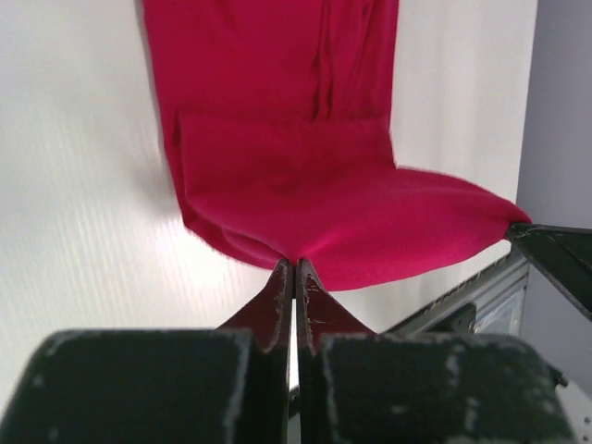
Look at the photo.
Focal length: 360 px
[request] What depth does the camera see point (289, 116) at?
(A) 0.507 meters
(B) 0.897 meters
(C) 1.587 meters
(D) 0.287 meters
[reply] (D)
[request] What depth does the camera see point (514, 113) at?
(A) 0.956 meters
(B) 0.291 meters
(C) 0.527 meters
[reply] (C)
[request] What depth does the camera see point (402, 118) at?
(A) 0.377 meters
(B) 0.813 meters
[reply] (A)
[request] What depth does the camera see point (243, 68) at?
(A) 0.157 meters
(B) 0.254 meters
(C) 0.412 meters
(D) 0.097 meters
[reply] (B)
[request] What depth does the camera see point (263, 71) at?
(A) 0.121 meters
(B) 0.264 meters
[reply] (B)
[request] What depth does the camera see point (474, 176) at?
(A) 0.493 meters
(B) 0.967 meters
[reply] (A)
